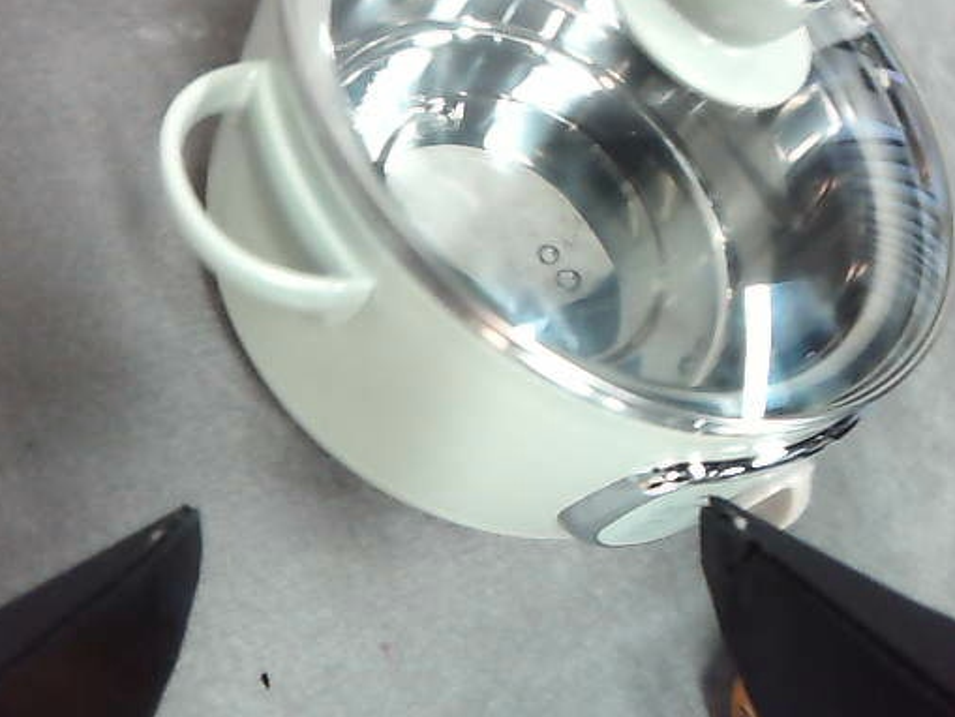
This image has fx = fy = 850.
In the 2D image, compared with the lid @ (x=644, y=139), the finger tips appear lower.
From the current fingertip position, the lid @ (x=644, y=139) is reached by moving 3.4 in to the right, 1.1 in up and 11.1 in forward.
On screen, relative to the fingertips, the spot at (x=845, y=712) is lower.
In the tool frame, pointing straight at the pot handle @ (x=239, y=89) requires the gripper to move up.
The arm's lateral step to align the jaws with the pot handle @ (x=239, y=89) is 2.3 in to the left.
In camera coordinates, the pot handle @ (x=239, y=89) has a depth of 9.3 in.
